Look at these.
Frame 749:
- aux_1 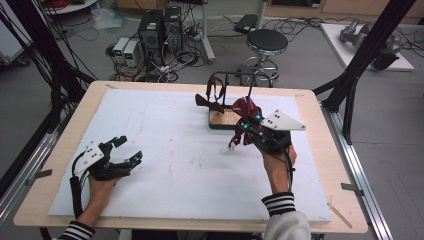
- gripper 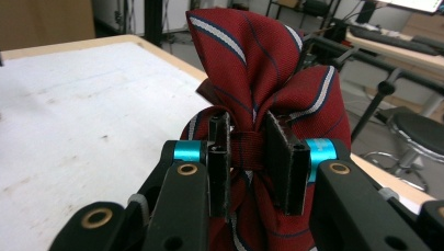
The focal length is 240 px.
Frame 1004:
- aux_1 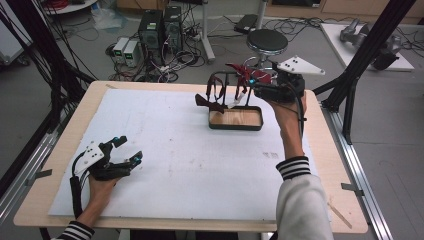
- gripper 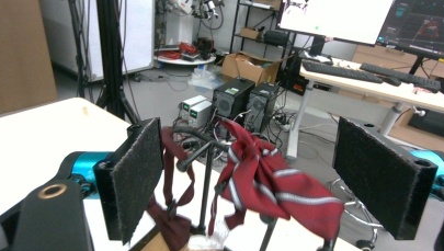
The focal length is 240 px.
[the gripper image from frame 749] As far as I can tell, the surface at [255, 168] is 0.10 m from the camera.
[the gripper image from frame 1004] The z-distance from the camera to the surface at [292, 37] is 2.62 m.
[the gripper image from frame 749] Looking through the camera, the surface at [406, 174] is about 1.26 m away.
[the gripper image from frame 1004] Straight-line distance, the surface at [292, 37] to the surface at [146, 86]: 1.65 m.
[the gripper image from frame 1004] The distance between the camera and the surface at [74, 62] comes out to 1.97 m.
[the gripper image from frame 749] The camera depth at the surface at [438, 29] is 1.79 m.
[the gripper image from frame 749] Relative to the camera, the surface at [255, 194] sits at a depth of 0.10 m.
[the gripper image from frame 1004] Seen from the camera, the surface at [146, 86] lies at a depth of 2.35 m.
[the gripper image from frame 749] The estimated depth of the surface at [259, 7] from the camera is 3.05 m.
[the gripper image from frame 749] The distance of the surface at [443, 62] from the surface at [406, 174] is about 0.58 m.
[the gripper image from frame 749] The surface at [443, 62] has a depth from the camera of 1.10 m.
